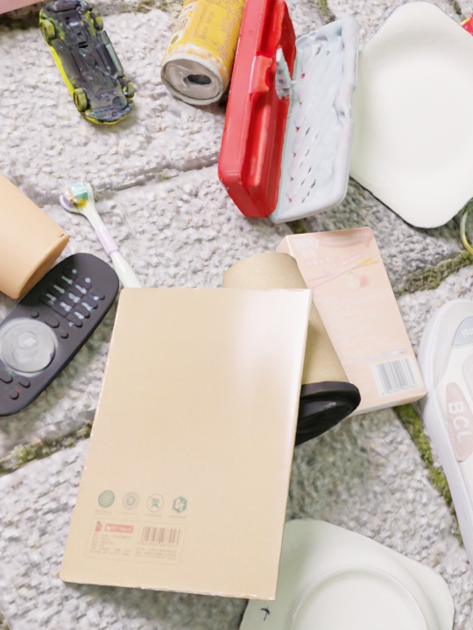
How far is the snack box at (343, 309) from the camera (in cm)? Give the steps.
Opposite edges: (320, 232), (382, 409)
Real size across the view ~ 15.7 cm
Size in the image = sqrt((382 - 320)**2 + (409 - 232)**2) = 188 px
Focal length ~ 800 px
Distance = focal length * real size / size in the image = 800 * 15.7 / 188 = 66.8 cm
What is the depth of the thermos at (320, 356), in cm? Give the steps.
Opposite edges: (251, 255), (330, 428)
Real size across the view ~ 14.3 cm
Size in the image = sqrt((330 - 251)**2 + (428 - 255)**2) = 190 px
Distance = focal length * real size / size in the image = 800 * 14.3 / 190 = 60.2 cm
